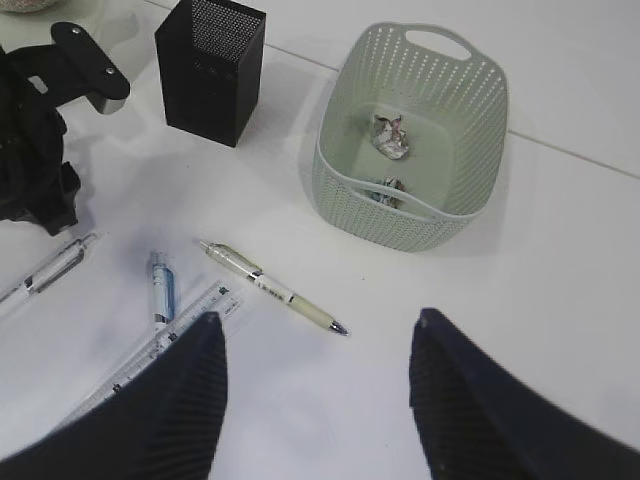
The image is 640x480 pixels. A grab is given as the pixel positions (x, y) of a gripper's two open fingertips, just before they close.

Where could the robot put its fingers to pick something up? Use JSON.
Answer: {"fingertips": [[357, 133], [415, 154]]}

